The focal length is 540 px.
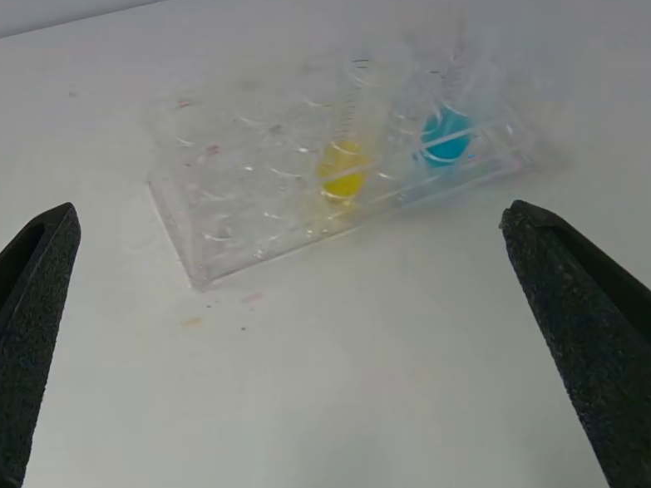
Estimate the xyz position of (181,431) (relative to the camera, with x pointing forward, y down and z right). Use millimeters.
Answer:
(266, 95, -73)

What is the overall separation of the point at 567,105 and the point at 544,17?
0.108m

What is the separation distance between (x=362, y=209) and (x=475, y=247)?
0.075 metres

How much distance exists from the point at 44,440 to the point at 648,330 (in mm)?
262

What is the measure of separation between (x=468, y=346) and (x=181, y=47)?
0.978 ft

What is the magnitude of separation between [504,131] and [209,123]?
0.711ft

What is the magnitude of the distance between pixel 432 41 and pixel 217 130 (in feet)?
0.671

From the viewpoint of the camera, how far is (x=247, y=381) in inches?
11.23

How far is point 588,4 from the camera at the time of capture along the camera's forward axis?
0.520 metres

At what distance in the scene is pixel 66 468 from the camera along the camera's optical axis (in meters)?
0.246

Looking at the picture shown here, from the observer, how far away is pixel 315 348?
0.302 m

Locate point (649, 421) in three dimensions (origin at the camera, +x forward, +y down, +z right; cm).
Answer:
(8.1, 2.4, 4.4)

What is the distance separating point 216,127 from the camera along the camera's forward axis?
36.9 cm

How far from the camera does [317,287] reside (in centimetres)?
32.2

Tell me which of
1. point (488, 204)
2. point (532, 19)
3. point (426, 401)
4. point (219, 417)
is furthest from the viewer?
point (532, 19)

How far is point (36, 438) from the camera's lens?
25.0 centimetres

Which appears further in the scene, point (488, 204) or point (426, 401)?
point (488, 204)

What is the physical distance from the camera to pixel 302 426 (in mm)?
279

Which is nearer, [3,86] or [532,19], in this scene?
[3,86]

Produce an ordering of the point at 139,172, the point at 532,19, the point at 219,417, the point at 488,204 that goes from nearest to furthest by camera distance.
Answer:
the point at 219,417
the point at 139,172
the point at 488,204
the point at 532,19

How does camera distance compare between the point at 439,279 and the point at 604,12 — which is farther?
the point at 604,12

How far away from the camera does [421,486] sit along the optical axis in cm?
27.6

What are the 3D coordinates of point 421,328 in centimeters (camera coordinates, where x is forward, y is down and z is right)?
(32.1, 4.9, 5.4)
